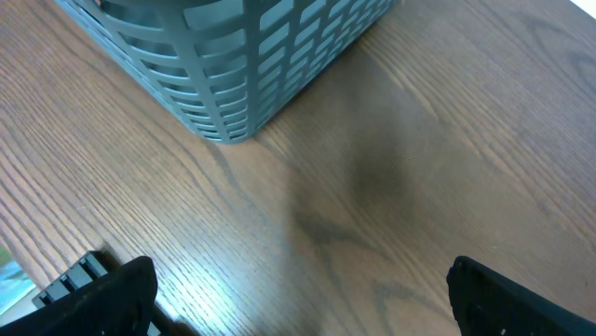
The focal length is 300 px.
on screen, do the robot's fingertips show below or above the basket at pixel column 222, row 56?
Below.
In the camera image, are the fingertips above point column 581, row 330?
Yes.
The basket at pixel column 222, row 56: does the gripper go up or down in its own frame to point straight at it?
Up.
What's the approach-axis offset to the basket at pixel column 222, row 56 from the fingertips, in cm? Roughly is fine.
About 10 cm.
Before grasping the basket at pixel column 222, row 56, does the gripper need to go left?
Yes.
